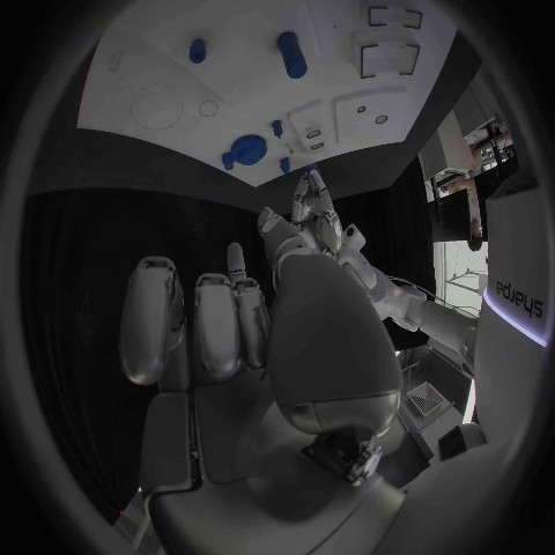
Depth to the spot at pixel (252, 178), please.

Around 34.9 centimetres

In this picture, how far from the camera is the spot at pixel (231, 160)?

Around 23.4 centimetres

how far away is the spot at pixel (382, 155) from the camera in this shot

Around 29.7 centimetres

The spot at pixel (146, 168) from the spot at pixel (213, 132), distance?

Around 13.1 centimetres

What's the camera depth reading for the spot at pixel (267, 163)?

Around 29.9 centimetres

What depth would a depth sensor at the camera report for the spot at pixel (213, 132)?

Around 17.4 centimetres

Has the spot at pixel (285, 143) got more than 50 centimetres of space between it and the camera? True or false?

False

